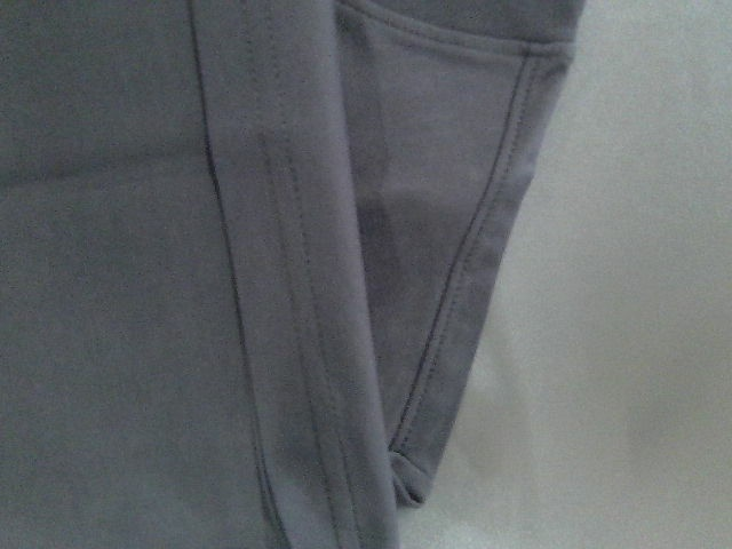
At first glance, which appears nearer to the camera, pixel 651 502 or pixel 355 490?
pixel 355 490

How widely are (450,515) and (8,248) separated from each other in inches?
5.81

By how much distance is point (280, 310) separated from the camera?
0.145 m

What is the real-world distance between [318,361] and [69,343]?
6.7cm

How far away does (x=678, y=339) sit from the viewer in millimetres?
174

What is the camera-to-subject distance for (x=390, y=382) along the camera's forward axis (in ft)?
0.517

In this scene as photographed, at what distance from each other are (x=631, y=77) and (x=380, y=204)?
3.58 inches

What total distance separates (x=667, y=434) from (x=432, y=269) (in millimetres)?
99

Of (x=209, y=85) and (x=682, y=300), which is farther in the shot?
(x=682, y=300)

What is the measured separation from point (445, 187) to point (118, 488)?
12.5 centimetres

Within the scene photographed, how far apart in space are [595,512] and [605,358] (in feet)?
0.167

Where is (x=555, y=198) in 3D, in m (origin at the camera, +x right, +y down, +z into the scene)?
(0.058, -0.023, 0.164)

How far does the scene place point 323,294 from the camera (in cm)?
14.5

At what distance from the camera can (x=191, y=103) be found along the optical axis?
0.142 meters

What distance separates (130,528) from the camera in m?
0.145

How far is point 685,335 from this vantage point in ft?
0.573

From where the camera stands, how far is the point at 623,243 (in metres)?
0.169

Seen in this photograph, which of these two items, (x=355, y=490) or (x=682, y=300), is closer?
(x=355, y=490)

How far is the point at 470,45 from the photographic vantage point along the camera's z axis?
0.156 meters

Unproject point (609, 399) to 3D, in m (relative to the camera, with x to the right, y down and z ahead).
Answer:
(0.078, 0.041, 0.171)

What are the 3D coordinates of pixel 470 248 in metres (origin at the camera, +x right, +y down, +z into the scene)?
(0.031, -0.007, 0.159)
